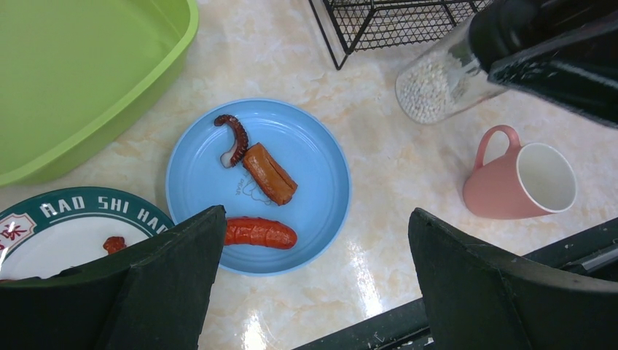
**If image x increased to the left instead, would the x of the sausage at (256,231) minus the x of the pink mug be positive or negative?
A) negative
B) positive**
B) positive

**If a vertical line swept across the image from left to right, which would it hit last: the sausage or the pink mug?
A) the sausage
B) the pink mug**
B) the pink mug

